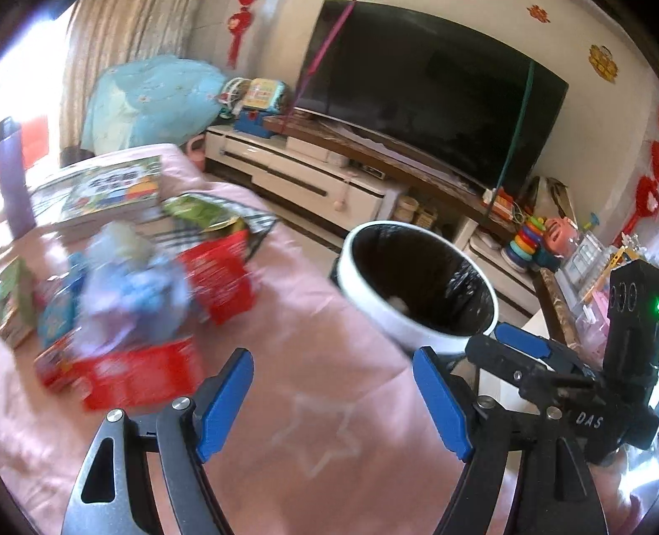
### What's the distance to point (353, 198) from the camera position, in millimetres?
1083 millimetres

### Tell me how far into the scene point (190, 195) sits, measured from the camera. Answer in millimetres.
275 millimetres

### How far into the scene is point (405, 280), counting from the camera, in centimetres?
39 centimetres

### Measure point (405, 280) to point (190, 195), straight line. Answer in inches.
13 inches

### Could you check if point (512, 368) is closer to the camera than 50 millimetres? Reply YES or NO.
NO

